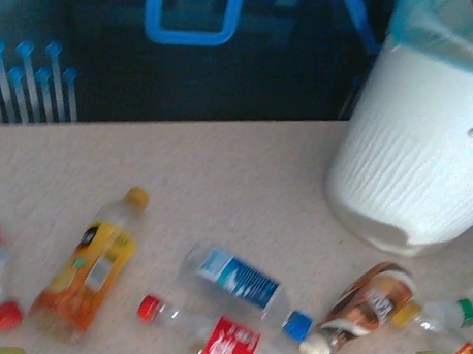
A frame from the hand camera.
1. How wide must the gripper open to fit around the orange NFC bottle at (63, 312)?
5.3 cm
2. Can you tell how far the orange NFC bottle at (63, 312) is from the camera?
39.3 cm
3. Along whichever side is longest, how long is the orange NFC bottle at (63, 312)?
20.8 cm
